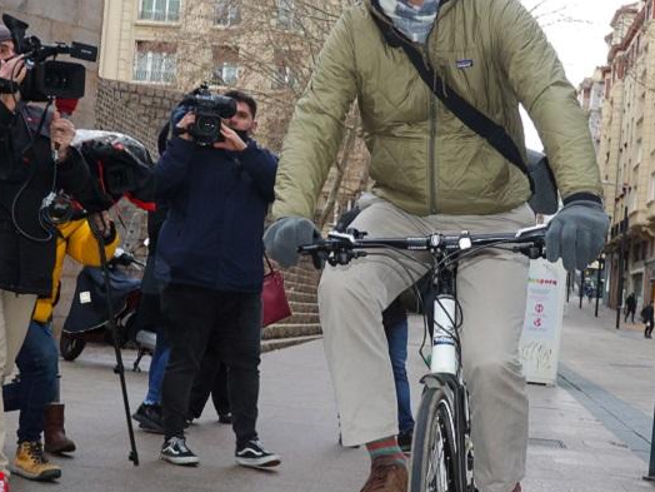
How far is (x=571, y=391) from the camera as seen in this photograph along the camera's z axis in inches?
586

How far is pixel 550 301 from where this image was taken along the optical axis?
46.0ft

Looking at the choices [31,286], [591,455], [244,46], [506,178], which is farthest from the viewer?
[244,46]

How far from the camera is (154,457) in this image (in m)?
6.95

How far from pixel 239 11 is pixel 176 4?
28754mm

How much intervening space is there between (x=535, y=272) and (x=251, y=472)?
7582 millimetres

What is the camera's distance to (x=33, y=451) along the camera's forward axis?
610 centimetres

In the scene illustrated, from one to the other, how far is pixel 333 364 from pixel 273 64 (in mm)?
25298

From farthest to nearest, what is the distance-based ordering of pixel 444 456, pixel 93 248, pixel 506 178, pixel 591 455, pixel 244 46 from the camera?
pixel 244 46 → pixel 591 455 → pixel 93 248 → pixel 506 178 → pixel 444 456

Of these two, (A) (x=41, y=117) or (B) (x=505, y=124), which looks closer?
(B) (x=505, y=124)

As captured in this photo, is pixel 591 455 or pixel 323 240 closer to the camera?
pixel 323 240

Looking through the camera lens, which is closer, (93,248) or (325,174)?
(325,174)

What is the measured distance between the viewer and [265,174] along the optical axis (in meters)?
6.62

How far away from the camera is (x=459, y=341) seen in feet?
11.4

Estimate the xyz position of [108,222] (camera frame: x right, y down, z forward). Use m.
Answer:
(-1.17, -0.12, 6.91)

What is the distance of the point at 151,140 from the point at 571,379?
1143cm

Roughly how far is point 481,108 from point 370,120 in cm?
35

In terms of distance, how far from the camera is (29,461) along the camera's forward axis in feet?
19.9

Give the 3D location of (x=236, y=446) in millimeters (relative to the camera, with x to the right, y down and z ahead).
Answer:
(-506, 1124, 7102)

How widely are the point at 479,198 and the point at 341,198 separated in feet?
90.7

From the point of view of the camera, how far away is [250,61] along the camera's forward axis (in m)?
28.2

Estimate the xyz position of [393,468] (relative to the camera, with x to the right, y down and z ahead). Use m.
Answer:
(0.18, 0.61, 3.41)

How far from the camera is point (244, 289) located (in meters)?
6.71
